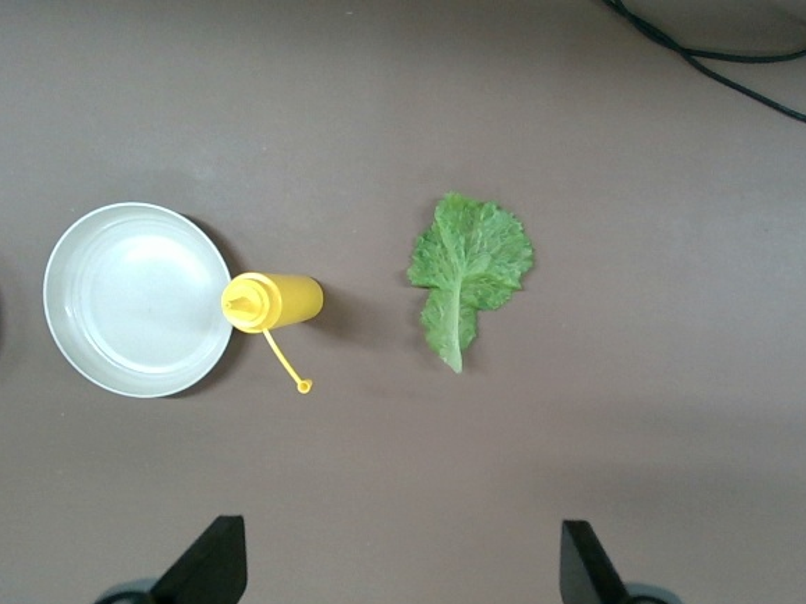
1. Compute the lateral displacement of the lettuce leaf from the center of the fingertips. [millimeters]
right by 39 millimetres
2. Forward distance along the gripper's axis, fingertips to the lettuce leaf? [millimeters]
~379 millimetres
